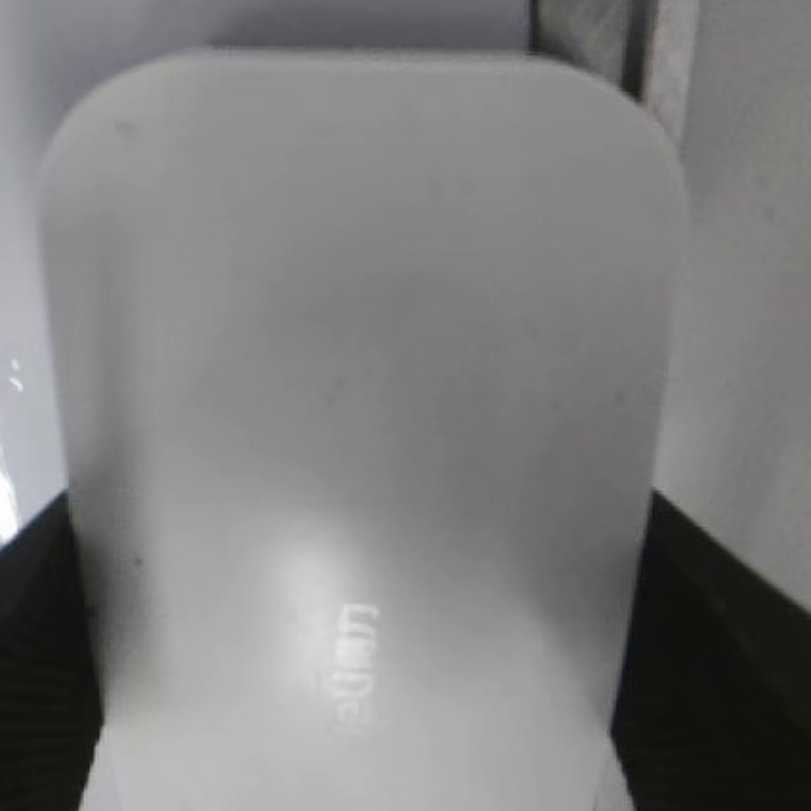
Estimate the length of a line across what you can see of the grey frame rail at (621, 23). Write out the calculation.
Actual size ≈ 2.0 cm
Endpoints: (534, 13), (695, 32)
Size in the image = √((695 − 534)² + (32 − 13)²) = 162 px
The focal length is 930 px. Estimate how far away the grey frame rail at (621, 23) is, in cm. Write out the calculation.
Distance = focal length × actual size ÷ size in the image = 930 × 2.0 ÷ 162 = 11.5 cm
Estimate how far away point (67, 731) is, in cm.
9.8
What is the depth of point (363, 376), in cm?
9.6
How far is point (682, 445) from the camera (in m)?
0.141
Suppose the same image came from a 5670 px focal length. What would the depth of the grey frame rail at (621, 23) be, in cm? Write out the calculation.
Distance = focal length × actual size ÷ size in the image = 5670 × 2.0 ÷ 162 = 70.0 cm
